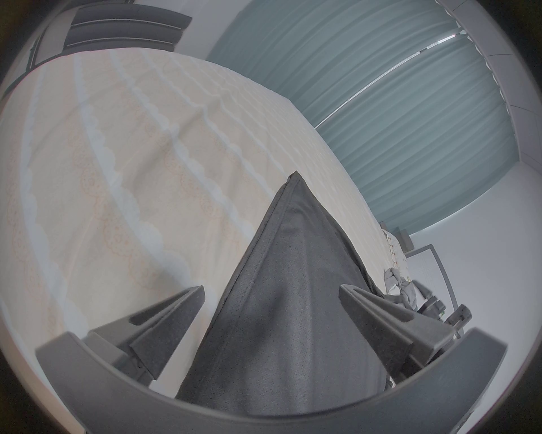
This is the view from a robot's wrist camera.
What is the depth value of point (258, 156) in metres? Number only.
0.228
please estimate depth for point (386, 132)
(Unit: metres) Number only.
1.039
Depth to point (271, 126), please. (Unit: metres) Number only.
0.347
distance from camera to point (391, 203) in metres? Number only.
1.362
Looking at this photo, what's the depth of point (173, 290) in metres? Number only.
0.082
